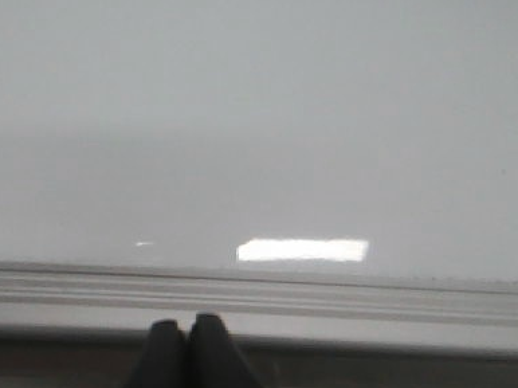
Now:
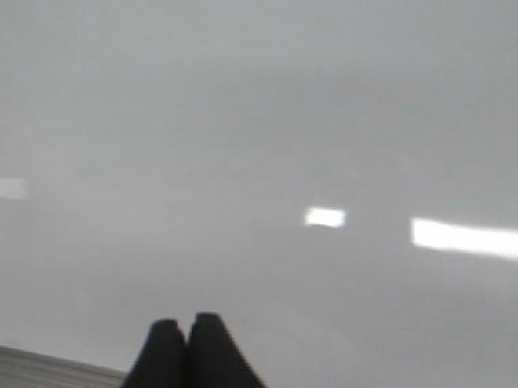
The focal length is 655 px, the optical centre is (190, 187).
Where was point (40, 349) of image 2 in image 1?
out of view
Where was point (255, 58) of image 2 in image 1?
out of view
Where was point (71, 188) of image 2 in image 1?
out of view
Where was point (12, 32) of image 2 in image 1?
out of view
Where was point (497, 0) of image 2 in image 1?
out of view
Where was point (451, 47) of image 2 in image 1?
out of view
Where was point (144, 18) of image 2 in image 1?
out of view
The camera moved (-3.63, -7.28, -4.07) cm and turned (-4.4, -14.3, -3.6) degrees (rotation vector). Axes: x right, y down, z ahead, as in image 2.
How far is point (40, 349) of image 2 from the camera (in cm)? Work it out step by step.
Same point in image 1: out of view, so can't triangulate
Depth by eye ≈ 26.8 cm
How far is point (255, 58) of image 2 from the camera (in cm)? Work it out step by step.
Same point in image 1: out of view, so can't triangulate
Depth by eye ≈ 23.8 cm
